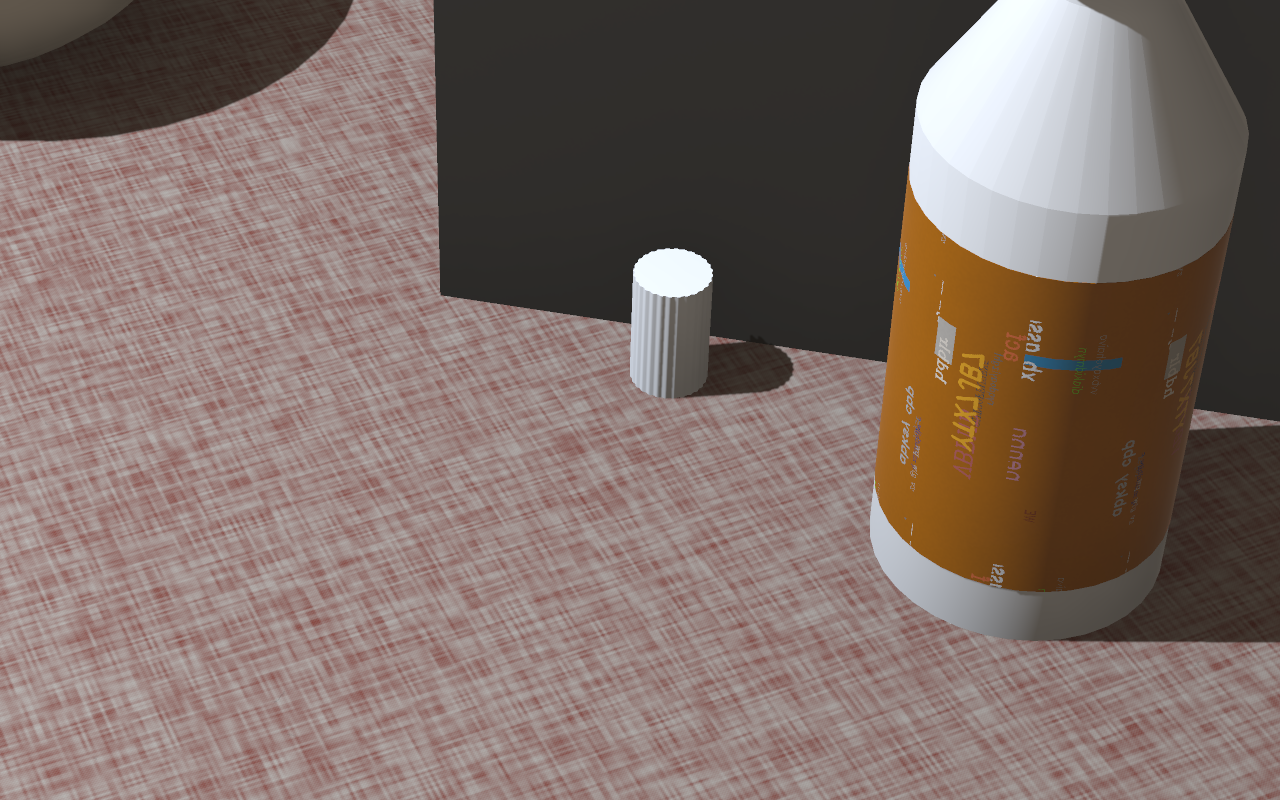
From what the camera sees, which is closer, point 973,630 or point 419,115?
point 973,630

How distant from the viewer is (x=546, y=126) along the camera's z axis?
2.158ft

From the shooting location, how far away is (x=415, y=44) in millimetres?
783

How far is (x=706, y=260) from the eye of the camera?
26.01 inches

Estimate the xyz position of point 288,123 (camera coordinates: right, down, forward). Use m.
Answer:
(-0.095, -0.074, 0.752)

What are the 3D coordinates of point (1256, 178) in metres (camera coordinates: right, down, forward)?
(0.138, -0.050, 0.627)

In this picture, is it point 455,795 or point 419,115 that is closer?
point 455,795

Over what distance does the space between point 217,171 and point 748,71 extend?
0.552 feet

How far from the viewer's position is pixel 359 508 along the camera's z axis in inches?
25.09

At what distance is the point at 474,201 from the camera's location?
676 millimetres

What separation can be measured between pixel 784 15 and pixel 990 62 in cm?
9.2

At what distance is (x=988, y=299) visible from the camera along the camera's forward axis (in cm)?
55.6

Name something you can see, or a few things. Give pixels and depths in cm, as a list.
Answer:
- cap (670, 322): 65.5 cm

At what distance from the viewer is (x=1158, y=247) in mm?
544

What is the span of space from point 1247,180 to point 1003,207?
0.110m

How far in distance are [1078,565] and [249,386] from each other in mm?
204

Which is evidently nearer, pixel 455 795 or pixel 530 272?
pixel 455 795

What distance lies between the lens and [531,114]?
65.6 centimetres
